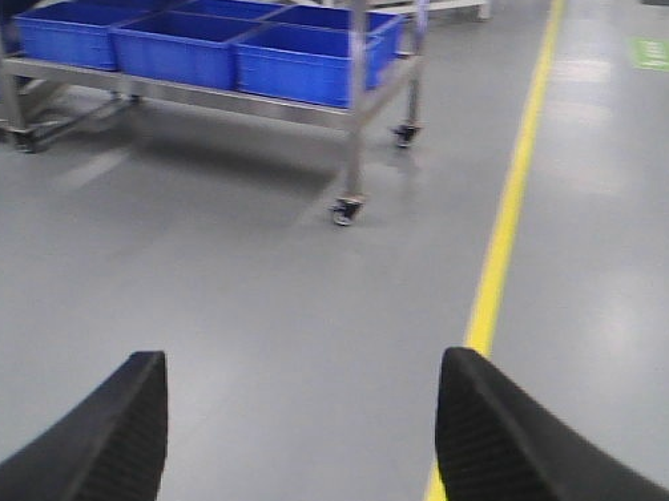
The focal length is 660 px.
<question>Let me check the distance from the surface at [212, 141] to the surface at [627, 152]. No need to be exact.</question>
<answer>~176 centimetres.</answer>
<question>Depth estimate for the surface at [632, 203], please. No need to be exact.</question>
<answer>~245 centimetres.</answer>
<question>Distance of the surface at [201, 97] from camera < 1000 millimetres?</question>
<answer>No.</answer>
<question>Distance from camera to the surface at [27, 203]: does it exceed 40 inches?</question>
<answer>Yes.</answer>
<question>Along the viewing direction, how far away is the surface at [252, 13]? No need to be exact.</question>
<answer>~265 centimetres.</answer>
